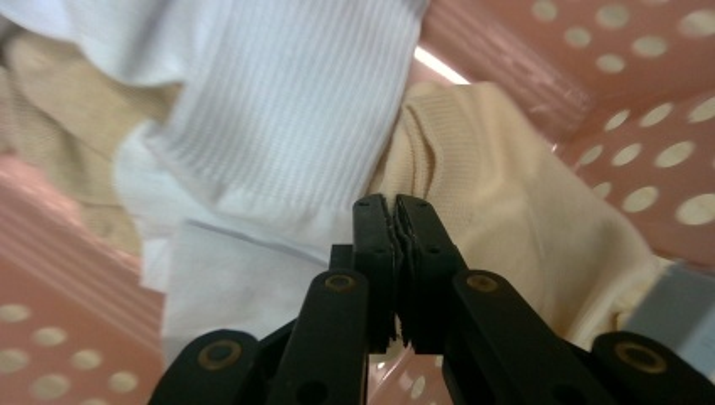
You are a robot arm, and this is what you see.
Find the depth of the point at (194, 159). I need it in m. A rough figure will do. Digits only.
0.11
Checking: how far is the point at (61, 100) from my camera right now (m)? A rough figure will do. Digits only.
0.12
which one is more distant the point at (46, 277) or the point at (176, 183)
point at (46, 277)
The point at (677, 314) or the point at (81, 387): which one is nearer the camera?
point at (677, 314)
